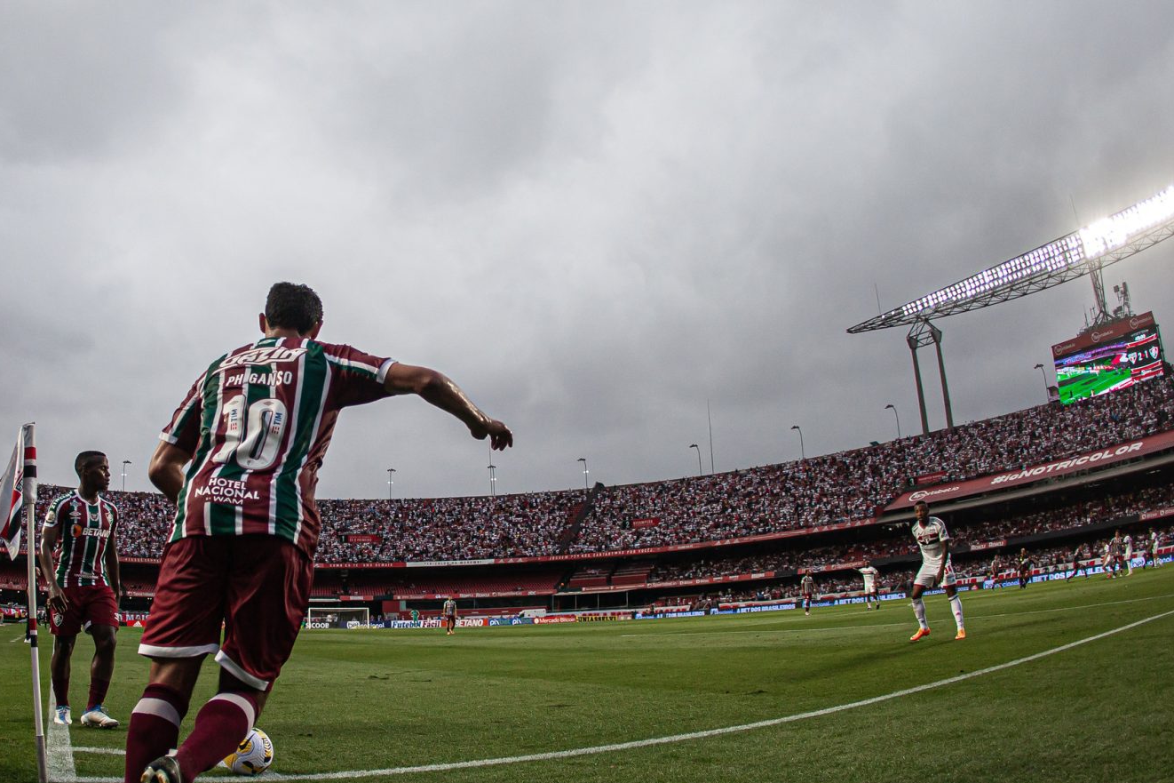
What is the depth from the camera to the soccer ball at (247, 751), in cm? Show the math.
Edge pixels: (268, 736), (233, 773)
Real size across the line of sight ≈ 29.7 cm
Size in pixels = √((268 − 233)² + (773 − 736)²) = 51 px
Focal length ≈ 740 px
Depth = focal length × real size / size in pixels = 740 × 29.7 / 51 = 430.9 cm
